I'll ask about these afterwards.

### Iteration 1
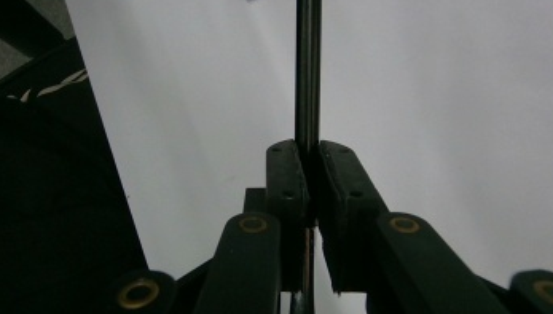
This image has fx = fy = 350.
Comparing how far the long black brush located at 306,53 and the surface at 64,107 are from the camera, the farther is the surface at 64,107.
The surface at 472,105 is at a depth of 209 millimeters.
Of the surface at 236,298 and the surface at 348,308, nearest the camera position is the surface at 236,298.
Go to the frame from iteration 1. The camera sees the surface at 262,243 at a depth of 65 millimeters.

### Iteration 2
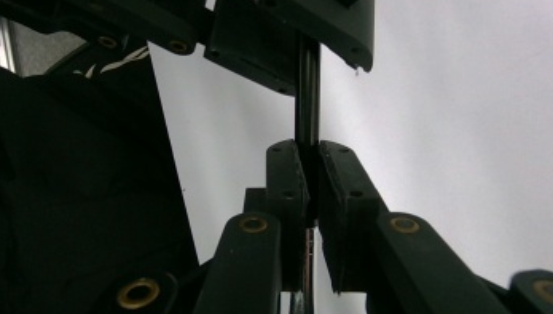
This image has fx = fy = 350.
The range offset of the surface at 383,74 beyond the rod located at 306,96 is 105 millimeters.
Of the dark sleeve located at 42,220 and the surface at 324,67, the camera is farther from the dark sleeve located at 42,220.
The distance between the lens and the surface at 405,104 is 187 millimeters.
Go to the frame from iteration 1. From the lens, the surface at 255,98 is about 227 millimeters away.
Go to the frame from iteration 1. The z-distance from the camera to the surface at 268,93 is 227 millimeters.
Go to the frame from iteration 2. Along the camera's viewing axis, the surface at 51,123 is 277 millimeters out.
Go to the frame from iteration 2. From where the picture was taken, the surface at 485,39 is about 178 millimeters away.
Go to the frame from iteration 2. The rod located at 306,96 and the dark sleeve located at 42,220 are 242 millimeters apart.
